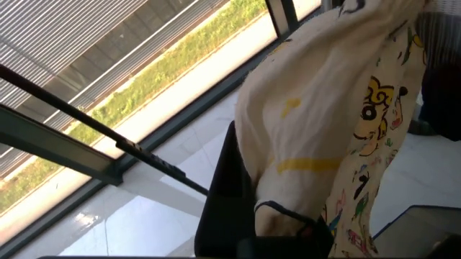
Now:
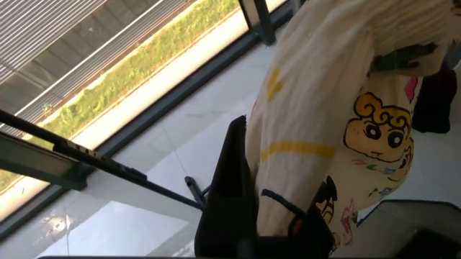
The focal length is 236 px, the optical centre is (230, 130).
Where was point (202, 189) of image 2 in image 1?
hidden
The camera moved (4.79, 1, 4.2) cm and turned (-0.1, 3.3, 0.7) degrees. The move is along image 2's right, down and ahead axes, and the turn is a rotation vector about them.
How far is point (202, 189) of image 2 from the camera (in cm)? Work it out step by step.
Same point in image 1: hidden, so can't triangulate
Estimated depth ≈ 90.7 cm
